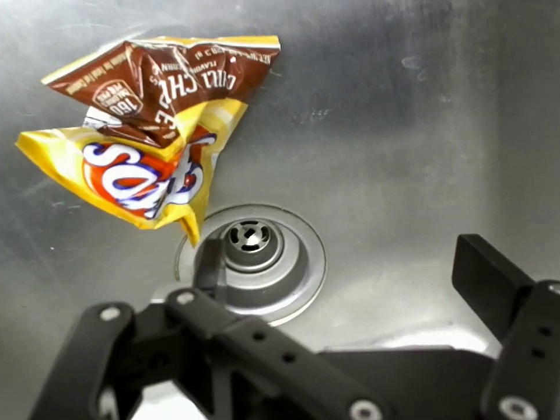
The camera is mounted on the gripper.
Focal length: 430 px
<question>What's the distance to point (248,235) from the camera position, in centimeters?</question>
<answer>The depth is 31.6 cm.</answer>
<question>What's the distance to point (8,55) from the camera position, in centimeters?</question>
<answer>The depth is 22.9 cm.</answer>
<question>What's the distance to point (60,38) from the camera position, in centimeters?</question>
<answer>The depth is 22.9 cm.</answer>
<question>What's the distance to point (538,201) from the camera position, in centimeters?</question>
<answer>The depth is 26.5 cm.</answer>
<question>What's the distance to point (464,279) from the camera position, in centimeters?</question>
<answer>The depth is 15.6 cm.</answer>
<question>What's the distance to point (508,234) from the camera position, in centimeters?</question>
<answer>The depth is 29.4 cm.</answer>
